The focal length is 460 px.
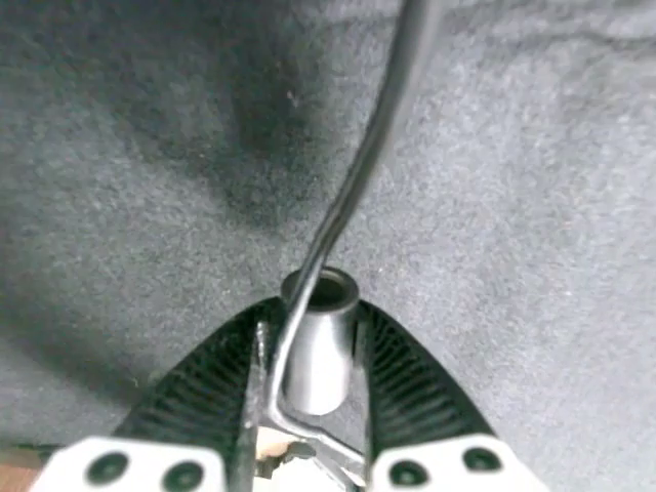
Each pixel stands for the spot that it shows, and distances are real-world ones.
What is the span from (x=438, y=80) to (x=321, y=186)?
4.5 cm

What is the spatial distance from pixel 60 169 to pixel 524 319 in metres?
0.166

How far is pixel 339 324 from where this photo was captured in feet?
0.364

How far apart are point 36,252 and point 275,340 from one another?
117 mm

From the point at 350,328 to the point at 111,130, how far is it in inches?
3.52

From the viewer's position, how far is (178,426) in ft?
0.270

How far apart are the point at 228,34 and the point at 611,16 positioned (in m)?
0.088

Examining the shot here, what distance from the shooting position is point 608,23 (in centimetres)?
10.3

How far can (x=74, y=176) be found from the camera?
14.7 cm

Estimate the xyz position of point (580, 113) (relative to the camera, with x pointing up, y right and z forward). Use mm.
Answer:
(34, 61, 118)

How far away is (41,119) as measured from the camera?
5.28 inches

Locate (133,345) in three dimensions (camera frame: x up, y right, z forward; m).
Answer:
(-0.045, -0.092, 0.208)

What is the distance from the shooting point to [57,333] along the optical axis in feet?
0.681

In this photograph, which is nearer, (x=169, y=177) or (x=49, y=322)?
(x=169, y=177)

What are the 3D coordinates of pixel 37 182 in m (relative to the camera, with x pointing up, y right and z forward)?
(0.021, -0.098, 0.150)

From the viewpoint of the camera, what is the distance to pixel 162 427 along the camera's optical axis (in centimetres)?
8.2

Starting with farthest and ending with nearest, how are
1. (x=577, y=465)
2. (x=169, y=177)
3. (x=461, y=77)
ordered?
1. (x=577, y=465)
2. (x=169, y=177)
3. (x=461, y=77)

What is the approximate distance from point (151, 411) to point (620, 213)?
0.134 meters

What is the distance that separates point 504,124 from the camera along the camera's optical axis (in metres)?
0.122

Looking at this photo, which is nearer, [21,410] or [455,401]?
[455,401]

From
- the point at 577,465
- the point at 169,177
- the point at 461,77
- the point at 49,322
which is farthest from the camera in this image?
the point at 577,465

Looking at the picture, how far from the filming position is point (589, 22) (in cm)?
10.3

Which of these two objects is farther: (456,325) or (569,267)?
(456,325)
